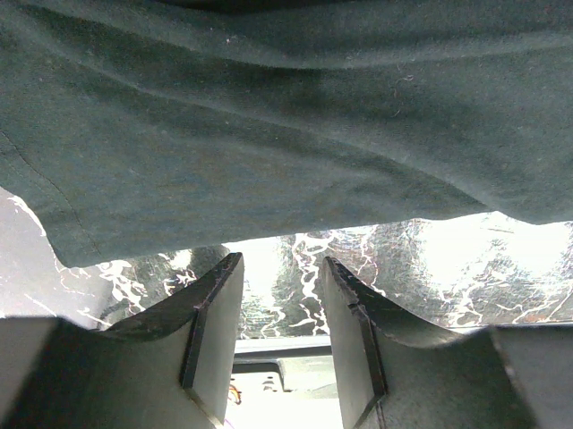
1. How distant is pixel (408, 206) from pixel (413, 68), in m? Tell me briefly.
Pixel (413, 68) and pixel (408, 206) are 0.078 m apart.
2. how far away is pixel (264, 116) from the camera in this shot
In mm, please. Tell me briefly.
Relative to the camera, pixel (264, 116) sits at a depth of 150 mm.
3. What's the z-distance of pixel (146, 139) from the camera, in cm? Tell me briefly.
The camera is separated from pixel (146, 139) by 16.5 cm.
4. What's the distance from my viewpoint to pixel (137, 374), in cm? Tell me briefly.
Looking through the camera, pixel (137, 374) is about 5.1 cm away.
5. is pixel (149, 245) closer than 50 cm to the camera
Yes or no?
yes
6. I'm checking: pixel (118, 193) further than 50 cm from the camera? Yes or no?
no
